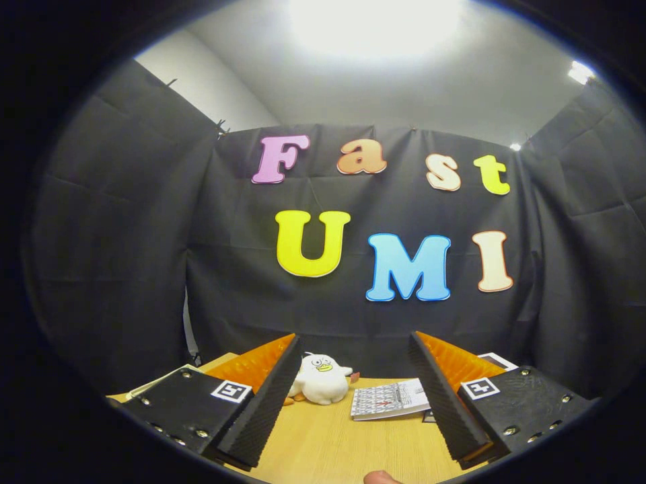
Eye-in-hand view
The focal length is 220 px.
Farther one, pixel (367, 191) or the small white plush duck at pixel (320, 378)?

That would be pixel (367, 191).

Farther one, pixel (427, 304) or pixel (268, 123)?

That would be pixel (268, 123).

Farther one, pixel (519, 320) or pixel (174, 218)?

That would be pixel (174, 218).

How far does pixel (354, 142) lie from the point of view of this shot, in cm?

Around 103.8 cm.

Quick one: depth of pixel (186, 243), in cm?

Somewhere near 101.2 cm.

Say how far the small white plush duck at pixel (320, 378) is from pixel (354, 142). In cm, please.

About 117.0 cm apart.

